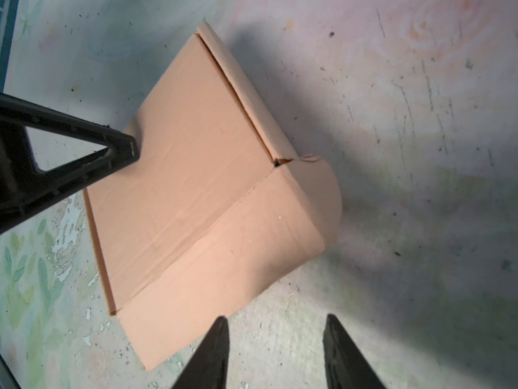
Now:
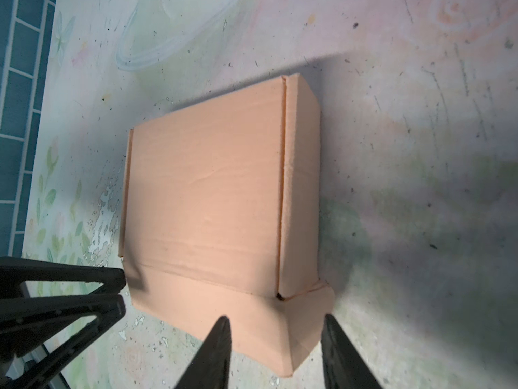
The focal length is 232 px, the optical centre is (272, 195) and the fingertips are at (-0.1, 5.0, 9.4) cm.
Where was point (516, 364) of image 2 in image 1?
[467, 366]
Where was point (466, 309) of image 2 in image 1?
[425, 314]
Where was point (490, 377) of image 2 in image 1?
[444, 378]
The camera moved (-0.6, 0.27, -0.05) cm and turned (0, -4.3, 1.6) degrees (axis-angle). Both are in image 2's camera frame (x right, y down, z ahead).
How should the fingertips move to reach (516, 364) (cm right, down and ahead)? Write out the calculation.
Same point in image 1: (467, 366)
Lens distortion: small, but non-square pixels can throw off triangulation
Depth by eye ≈ 9.7 cm
Right of the camera ≈ 10.3 cm
Down from the camera ≈ 6.7 cm
Offset = (right, down, depth) − fingertips = (10.3, 6.7, 9.7) − (-0.1, 5.0, 9.4) = (10.4, 1.7, 0.3) cm
Between the fingers? no
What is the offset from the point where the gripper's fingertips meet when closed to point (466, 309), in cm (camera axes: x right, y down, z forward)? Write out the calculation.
Same point in image 1: (425, 314)
Lens distortion: small, but non-square pixels can throw off triangulation
Depth by eye ≈ 10.6 cm
Right of the camera ≈ 8.9 cm
Down from the camera ≈ 4.9 cm
Offset = (right, down, depth) − fingertips = (8.9, 4.9, 10.6) − (-0.1, 5.0, 9.4) = (9.0, -0.1, 1.2) cm
Between the fingers? no
